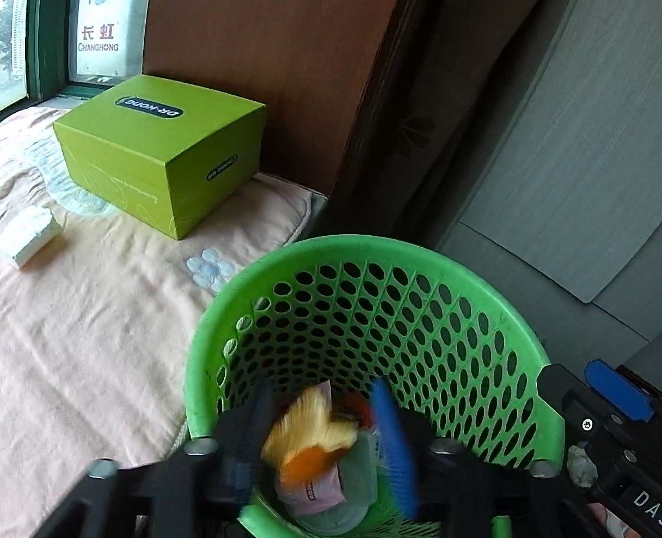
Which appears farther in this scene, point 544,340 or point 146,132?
point 544,340

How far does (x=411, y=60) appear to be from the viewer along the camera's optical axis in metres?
0.515

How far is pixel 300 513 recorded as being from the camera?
249 millimetres

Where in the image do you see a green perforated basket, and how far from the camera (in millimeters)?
[375,250], 294 millimeters

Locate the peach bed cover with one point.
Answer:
(21,365)

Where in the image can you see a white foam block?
(28, 234)

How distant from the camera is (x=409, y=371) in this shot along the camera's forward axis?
0.361 meters

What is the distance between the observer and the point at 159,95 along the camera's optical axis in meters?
0.294

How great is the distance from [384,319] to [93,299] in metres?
0.274

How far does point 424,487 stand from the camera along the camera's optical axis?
0.063 m

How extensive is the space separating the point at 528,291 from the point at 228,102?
25.62 inches

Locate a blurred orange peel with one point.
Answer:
[307, 436]

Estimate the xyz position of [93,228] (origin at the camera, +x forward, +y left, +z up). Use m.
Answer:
(0.270, 0.234, 0.046)

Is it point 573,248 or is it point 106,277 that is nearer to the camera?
point 106,277

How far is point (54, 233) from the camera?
0.764 feet

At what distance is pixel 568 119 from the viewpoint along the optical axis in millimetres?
401

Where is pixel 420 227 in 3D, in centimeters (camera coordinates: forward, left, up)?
(73.6, -20.2, 9.6)

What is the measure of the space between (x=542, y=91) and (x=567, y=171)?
0.143 metres

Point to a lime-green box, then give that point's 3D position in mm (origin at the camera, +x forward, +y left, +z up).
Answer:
(157, 147), at (233, 139, 101)

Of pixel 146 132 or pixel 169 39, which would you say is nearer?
pixel 146 132

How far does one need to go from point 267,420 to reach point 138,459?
5.32 inches

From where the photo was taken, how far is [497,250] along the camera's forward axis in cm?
59.9
